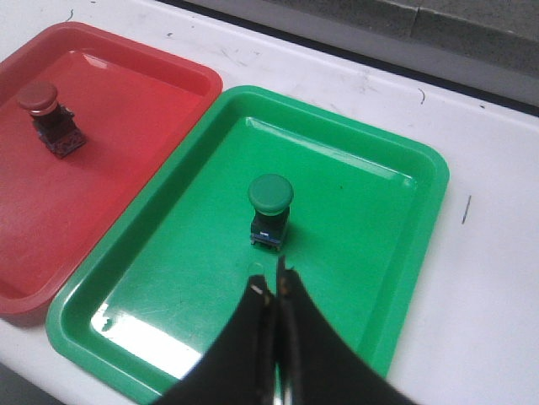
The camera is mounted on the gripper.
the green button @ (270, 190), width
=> About 3.6 centimetres.
